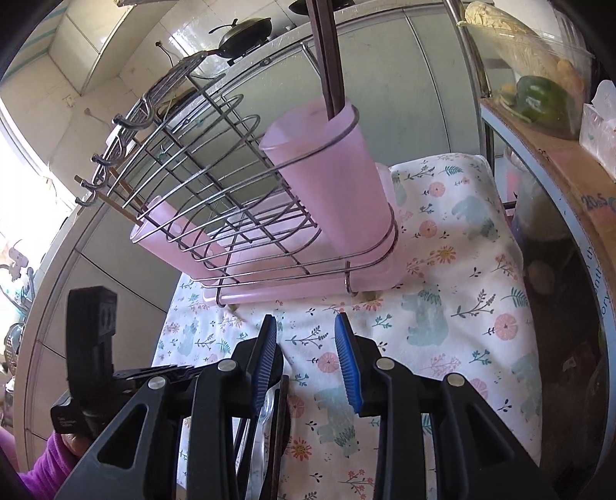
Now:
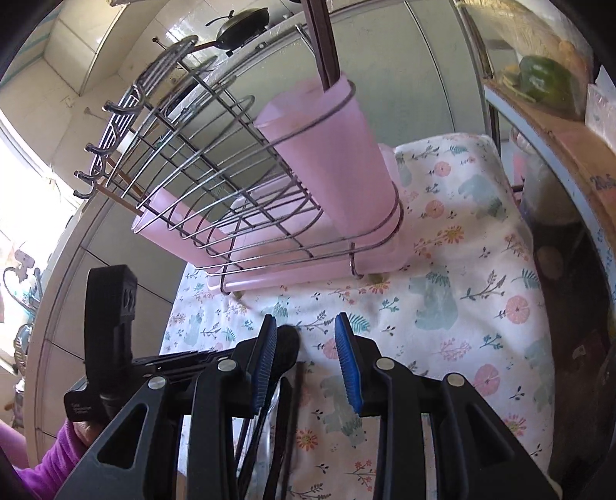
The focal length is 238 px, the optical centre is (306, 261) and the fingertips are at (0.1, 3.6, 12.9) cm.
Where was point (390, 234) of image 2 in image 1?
[385, 254]
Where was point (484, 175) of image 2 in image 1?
[477, 195]
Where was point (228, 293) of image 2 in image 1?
[224, 305]
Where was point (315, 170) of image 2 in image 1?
[316, 193]
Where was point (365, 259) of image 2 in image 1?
[360, 277]
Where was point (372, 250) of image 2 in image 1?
[367, 269]
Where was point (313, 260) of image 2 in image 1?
[309, 276]
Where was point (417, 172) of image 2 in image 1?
[412, 192]
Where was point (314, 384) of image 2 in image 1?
[308, 397]
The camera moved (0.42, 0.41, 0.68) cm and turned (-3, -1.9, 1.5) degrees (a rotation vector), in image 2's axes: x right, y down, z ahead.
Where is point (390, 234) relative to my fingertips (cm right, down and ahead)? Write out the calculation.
Match in image 1: (385, 254)
Lens distortion: small
With the camera's turn undone = (385, 254) rotated by (3, 1.9, -1.5) degrees = (394, 239)
Parallax in y = 239 − 234 = 5 px, too small to triangulate
Depth ≈ 18.2 cm
Right of the camera ≈ 6.8 cm
Down from the camera ≈ -2.2 cm
Offset = (right, down, depth) − fingertips = (6.8, -2.2, 18.2) − (0.1, 3.6, 12.9) = (6.7, -5.8, 5.3) cm
Between the fingers? no
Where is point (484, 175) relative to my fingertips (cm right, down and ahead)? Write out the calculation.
Match in image 1: (477, 195)
Lens distortion: too large to triangulate
Depth ≈ 18.1 cm
Right of the camera ≈ 18.2 cm
Down from the camera ≈ -8.9 cm
Offset = (right, down, depth) − fingertips = (18.2, -8.9, 18.1) − (0.1, 3.6, 12.9) = (18.1, -12.5, 5.2) cm
Between the fingers? no
